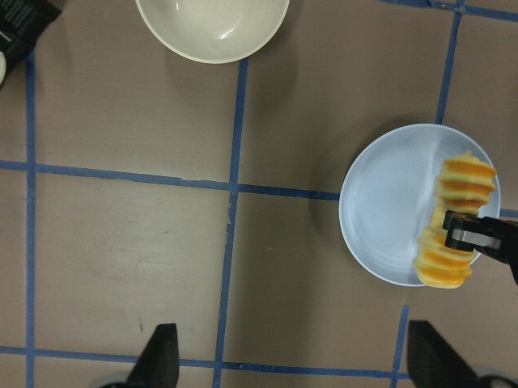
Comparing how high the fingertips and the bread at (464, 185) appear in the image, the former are lower.
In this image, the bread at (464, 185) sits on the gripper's right.
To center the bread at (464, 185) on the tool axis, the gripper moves 18.7 centimeters right and 4.3 centimeters up.
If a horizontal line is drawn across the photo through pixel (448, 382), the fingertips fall above it.
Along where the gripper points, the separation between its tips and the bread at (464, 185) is 21.9 centimeters.
